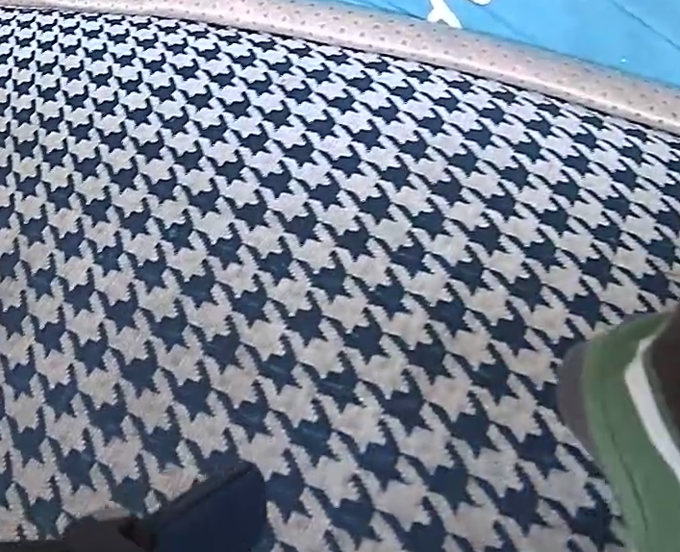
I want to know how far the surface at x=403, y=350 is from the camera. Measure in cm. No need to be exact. roughly 26 cm
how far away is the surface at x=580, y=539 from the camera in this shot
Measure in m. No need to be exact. roughly 0.21 m
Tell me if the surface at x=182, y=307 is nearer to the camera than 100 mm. no
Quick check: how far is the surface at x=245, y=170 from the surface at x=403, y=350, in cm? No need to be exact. roughly 13 cm
